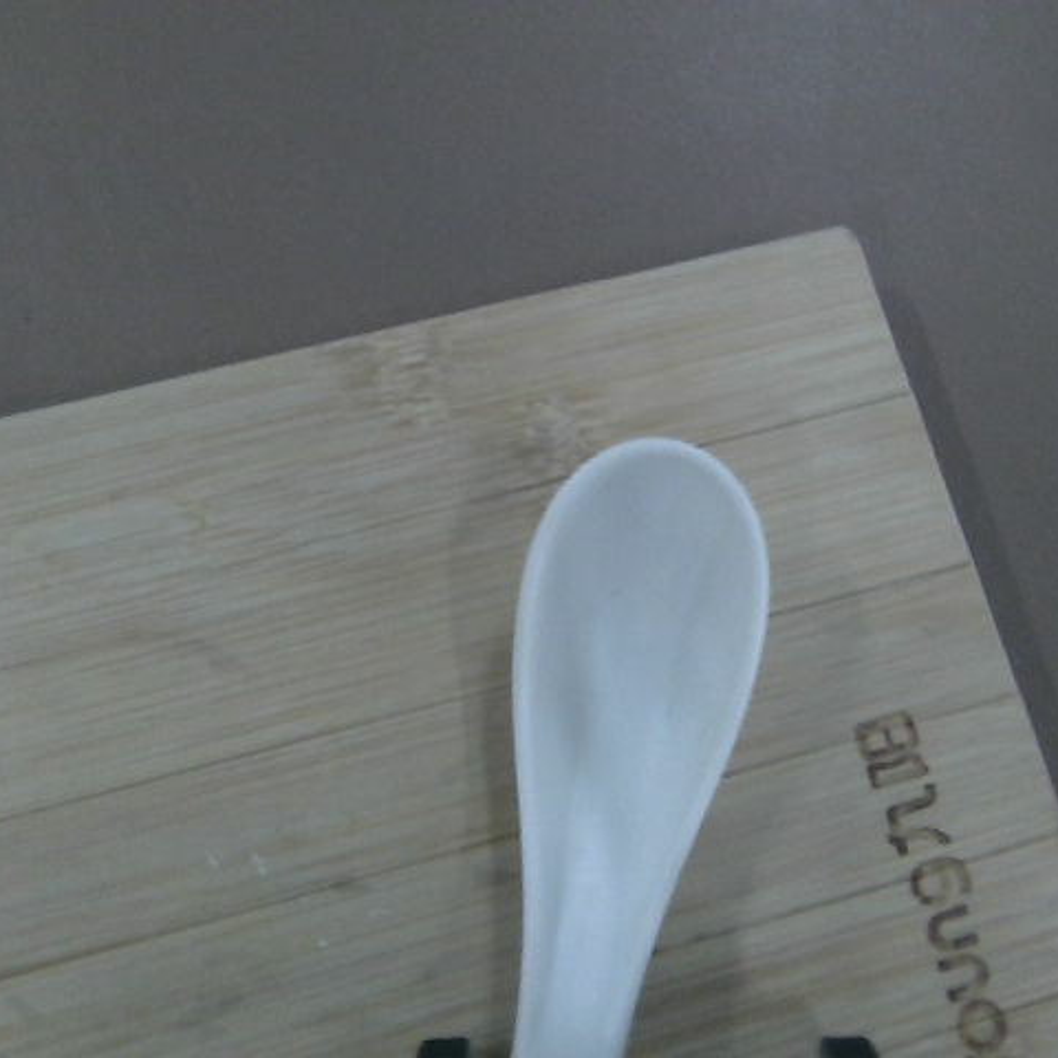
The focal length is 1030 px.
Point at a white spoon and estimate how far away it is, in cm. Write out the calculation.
Pixel: (642, 611)
Edge pixels: (514, 741), (725, 760)
Size in the image = √((725 − 514)² + (760 − 741)²) = 212 px
True size ≈ 3.1 cm
Depth = focal length × true size ÷ size in the image = 1030 × 3.1 ÷ 212 = 15.1 cm
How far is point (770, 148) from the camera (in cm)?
19.8
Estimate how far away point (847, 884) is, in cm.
15.4
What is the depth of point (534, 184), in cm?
19.4
